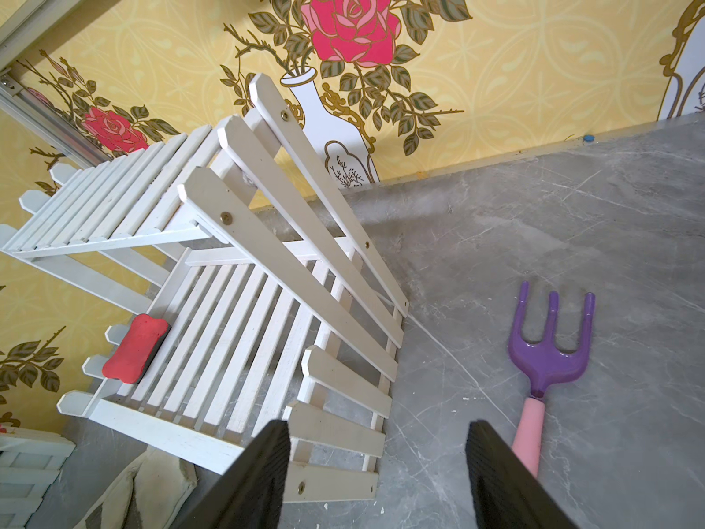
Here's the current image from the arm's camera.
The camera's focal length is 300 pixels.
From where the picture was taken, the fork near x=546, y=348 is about 30 cm away.
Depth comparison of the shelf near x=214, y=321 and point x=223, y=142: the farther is the shelf near x=214, y=321.
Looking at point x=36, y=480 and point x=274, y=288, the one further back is point x=36, y=480.
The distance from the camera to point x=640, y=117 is 40 cm.
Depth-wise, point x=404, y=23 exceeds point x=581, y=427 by 13 cm.
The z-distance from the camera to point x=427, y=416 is 32 cm.
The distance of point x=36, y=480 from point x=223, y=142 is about 68 cm.
